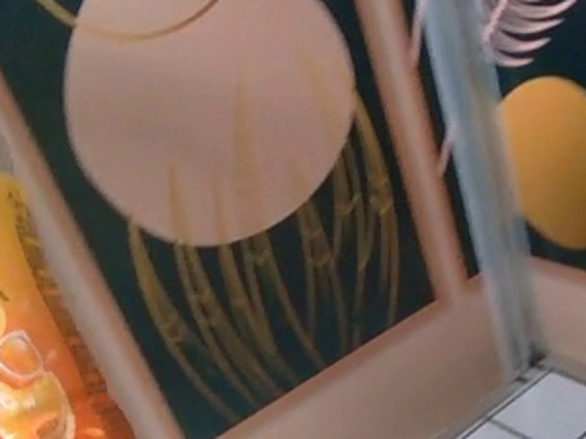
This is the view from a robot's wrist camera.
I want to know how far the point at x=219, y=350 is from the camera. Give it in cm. 70.9 cm.
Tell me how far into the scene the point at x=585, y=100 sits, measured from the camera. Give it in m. 0.681 m.
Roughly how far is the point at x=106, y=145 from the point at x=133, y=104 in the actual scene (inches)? 1.5 in.
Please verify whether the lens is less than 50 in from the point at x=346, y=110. Yes.
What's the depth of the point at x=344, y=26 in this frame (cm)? 72.0 cm.
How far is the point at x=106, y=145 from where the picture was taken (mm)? 633 mm.
